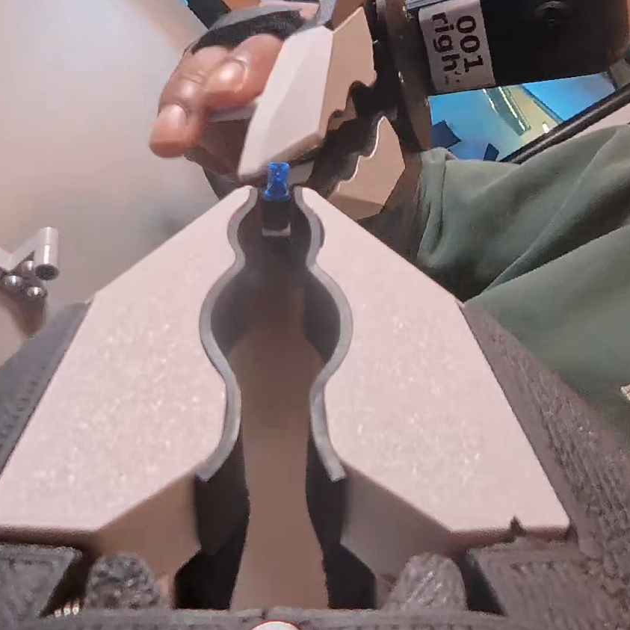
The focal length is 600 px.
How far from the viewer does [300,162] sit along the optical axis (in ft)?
0.640

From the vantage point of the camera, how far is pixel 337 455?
7.5 cm

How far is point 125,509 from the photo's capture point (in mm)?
67

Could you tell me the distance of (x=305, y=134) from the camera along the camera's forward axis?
0.526 ft

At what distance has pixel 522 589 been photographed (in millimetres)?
64
